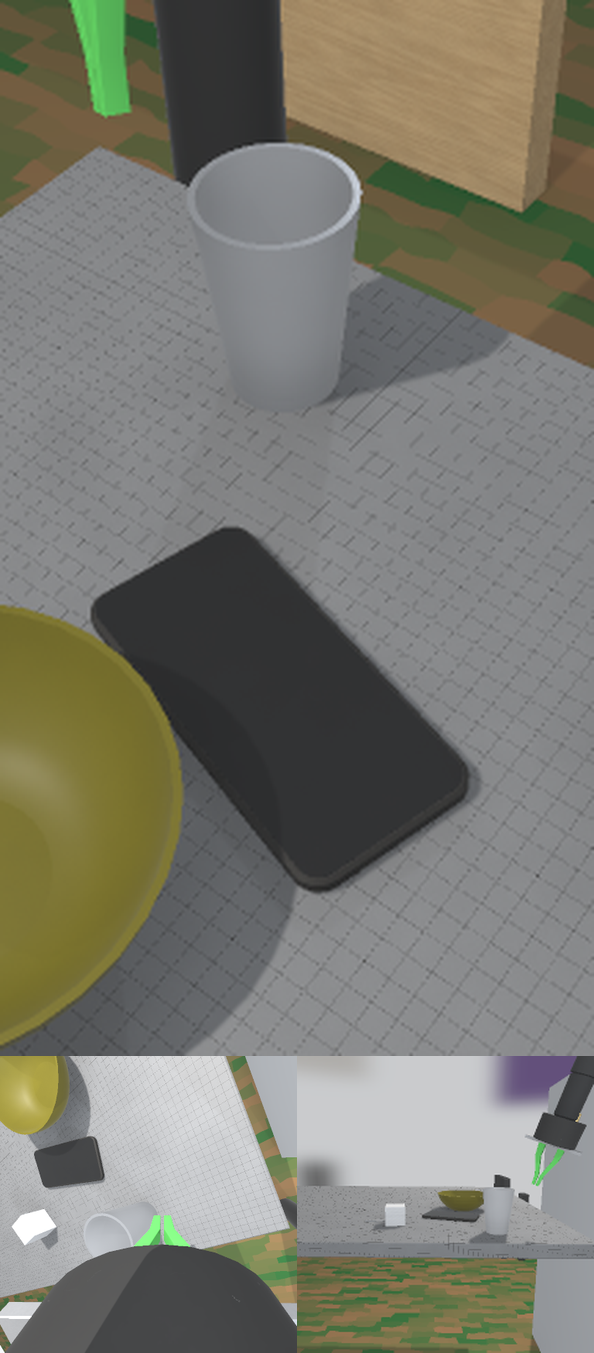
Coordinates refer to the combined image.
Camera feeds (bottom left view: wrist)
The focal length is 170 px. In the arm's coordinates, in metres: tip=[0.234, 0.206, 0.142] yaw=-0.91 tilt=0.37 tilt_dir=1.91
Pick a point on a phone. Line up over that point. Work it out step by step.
Phone: pixel (70, 1163)
Spot straight below the gripper: (187, 1196)
Offset right in the image ~ -0.204 m
Offset up in the image ~ 0.042 m
Image right, in the arm's axes = (cos(yaw), sin(yaw)) = (cos(-0.91), sin(-0.91)) = (0.614, -0.790)
Image up, in the arm's axes = (-sin(yaw), cos(yaw)) = (0.790, 0.614)
Move = offset right * image right + offset up * image up = -0.204 * (0.614, -0.790) + 0.042 * (0.790, 0.614) = (-0.092, 0.187) m
Goal = tip + move = (0.234, 0.206) + (-0.092, 0.187) = (0.142, 0.393) m
Distance to move = sqrt((-0.092)**2 + 0.187**2) = 0.208 m
Already lined up (within 0.02 m)? 0.208 >= 0.02, so no
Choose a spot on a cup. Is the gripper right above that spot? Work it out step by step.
Cup: pixel (111, 1231)
Spot straight below the gripper: (187, 1196)
Offset right in the image ~ -0.092 m
Offset up in the image ~ -0.047 m
Image right, in the arm's axes = (cos(yaw), sin(yaw)) = (cos(-0.91), sin(-0.91)) = (0.614, -0.790)
Image up, in the arm's axes = (-sin(yaw), cos(yaw)) = (0.790, 0.614)
Move = offset right * image right + offset up * image up = -0.092 * (0.614, -0.790) + (-0.047) * (0.790, 0.614) = (-0.094, 0.044) m
Goal = tip + move = (0.234, 0.206) + (-0.094, 0.044) = (0.140, 0.250) m
Distance to move = sqrt((-0.094)**2 + 0.044**2) = 0.104 m
Lined up (within 0.02 m)? 0.104 >= 0.02, so no
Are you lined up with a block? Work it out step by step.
Block: pixel (33, 1226)
Spot straight below the gripper: (187, 1196)
Offset right in the image ~ -0.284 m
Offset up in the image ~ -0.075 m
Image right, in the arm's axes = (cos(yaw), sin(yaw)) = (cos(-0.91), sin(-0.91)) = (0.614, -0.790)
Image up, in the arm's axes = (-sin(yaw), cos(yaw)) = (0.790, 0.614)
Move = offset right * image right + offset up * image up = -0.284 * (0.614, -0.790) + (-0.075) * (0.790, 0.614) = (-0.234, 0.178) m
Goal = tip + move = (0.234, 0.206) + (-0.234, 0.178) = (0.000, 0.384) m
Distance to move = sqrt((-0.234)**2 + 0.178**2) = 0.294 m
Lined up (within 0.02 m)? 0.294 >= 0.02, so no
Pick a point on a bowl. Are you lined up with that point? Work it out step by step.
Bowl: pixel (25, 1090)
Spot straight below the gripper: (187, 1196)
Offset right in the image ~ -0.281 m
Offset up in the image ~ 0.159 m
Image right, in the arm's axes = (cos(yaw), sin(yaw)) = (cos(-0.91), sin(-0.91)) = (0.614, -0.790)
Image up, in the arm's axes = (-sin(yaw), cos(yaw)) = (0.790, 0.614)
Move = offset right * image right + offset up * image up = -0.281 * (0.614, -0.790) + 0.159 * (0.790, 0.614) = (-0.047, 0.320) m
Goal = tip + move = (0.234, 0.206) + (-0.047, 0.320) = (0.187, 0.526) m
Distance to move = sqrt((-0.047)**2 + 0.320**2) = 0.323 m
Lined up (within 0.02 m)? 0.323 >= 0.02, so no
